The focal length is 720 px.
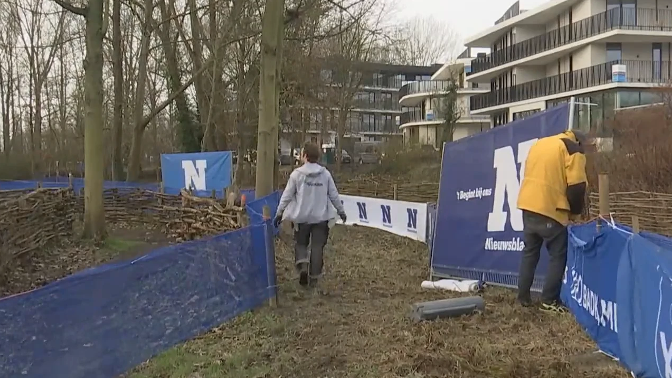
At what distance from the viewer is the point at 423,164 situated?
4110cm

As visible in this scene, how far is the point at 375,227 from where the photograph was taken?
18545 mm

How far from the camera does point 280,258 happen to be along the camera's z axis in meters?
10.8

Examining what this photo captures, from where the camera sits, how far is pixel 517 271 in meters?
7.40

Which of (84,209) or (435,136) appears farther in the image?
(435,136)

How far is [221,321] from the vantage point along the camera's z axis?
6.74 metres

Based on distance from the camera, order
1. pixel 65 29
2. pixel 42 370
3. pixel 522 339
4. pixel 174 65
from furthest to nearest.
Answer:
pixel 65 29 > pixel 174 65 > pixel 522 339 > pixel 42 370

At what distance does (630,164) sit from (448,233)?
14.3 meters

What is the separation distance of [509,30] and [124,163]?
94.3ft

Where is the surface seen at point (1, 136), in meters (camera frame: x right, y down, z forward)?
(-29.28, -4.56, 62.51)

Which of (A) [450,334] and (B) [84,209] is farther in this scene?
(B) [84,209]

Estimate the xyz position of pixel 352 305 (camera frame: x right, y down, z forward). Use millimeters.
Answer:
(176, 1217, 7499)

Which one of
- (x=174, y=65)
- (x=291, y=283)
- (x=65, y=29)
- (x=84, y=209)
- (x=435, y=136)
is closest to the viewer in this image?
(x=291, y=283)

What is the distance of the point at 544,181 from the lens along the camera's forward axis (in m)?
6.24

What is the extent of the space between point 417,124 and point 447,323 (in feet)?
224

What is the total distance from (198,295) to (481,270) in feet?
10.7

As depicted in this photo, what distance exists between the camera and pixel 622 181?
20.9 m

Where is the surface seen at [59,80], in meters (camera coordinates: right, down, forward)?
(-18.93, -7.44, 48.93)

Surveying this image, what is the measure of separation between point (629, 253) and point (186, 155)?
1801 centimetres

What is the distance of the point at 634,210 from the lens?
18.8m

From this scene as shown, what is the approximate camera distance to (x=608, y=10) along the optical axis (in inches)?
1573

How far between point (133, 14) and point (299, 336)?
2348 centimetres

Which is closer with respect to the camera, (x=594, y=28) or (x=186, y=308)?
(x=186, y=308)
